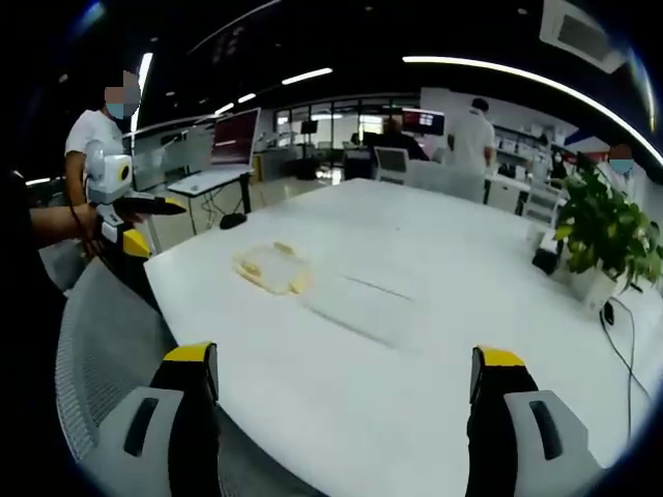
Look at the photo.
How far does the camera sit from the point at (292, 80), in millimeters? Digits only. 4312
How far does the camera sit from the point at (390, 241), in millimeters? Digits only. 550
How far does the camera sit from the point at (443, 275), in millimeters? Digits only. 419
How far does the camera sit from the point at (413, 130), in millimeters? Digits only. 2874
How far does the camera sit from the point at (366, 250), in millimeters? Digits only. 513
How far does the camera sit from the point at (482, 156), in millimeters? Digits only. 1937
